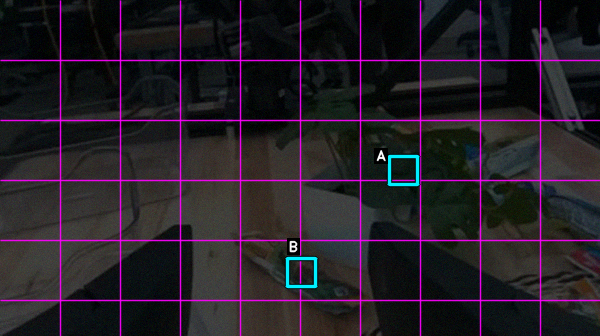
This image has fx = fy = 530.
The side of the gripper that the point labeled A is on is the right.
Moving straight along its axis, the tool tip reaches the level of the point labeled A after 23.4 cm.
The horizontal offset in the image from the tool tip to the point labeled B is 3.9 cm right.
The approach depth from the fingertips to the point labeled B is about 25.9 cm.
